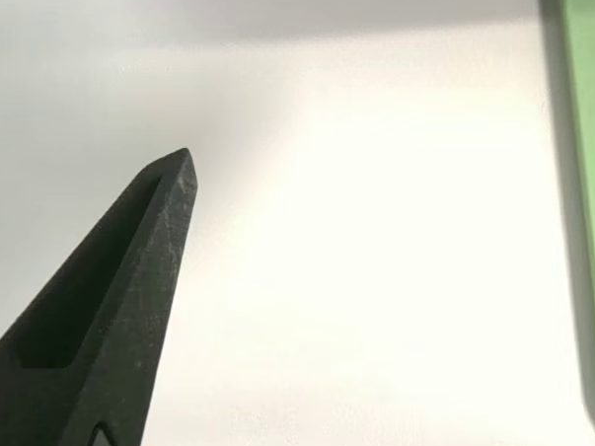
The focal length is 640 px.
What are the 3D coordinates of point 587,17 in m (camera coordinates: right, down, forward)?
(0.146, -0.104, 0.303)

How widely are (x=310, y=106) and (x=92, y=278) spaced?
232 mm

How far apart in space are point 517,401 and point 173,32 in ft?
0.81

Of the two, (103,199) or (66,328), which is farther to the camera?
(103,199)

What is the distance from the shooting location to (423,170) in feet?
1.01

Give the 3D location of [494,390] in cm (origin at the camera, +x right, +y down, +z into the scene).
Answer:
(9.5, 8.0, 30.1)

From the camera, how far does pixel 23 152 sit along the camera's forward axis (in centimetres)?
32.1

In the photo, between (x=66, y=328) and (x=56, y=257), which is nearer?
(x=66, y=328)

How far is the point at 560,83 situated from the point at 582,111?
0.058 ft

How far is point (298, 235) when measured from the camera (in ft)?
1.02

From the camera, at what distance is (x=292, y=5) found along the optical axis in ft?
1.03

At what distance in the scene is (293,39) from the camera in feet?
1.03

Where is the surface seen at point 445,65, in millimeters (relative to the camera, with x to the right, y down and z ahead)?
(74, -79, 309)

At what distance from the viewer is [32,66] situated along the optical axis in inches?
12.71

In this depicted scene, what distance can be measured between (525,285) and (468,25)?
0.435 ft

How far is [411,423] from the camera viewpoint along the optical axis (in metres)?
0.30

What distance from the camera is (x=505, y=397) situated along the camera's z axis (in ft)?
0.98

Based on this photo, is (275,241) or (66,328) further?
(275,241)

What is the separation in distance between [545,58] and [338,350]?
0.18 m

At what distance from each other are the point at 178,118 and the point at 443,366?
0.577 ft

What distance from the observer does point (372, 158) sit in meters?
0.31
